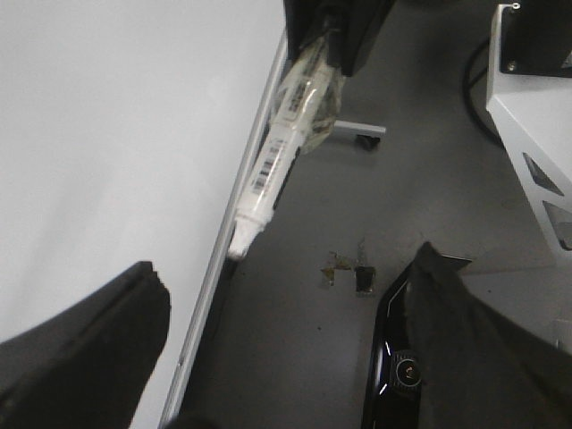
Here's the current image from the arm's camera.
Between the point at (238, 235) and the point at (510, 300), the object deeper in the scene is the point at (510, 300).
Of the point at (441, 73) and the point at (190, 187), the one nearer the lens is the point at (190, 187).
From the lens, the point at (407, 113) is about 126 cm away.
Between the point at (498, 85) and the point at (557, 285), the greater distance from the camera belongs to the point at (557, 285).
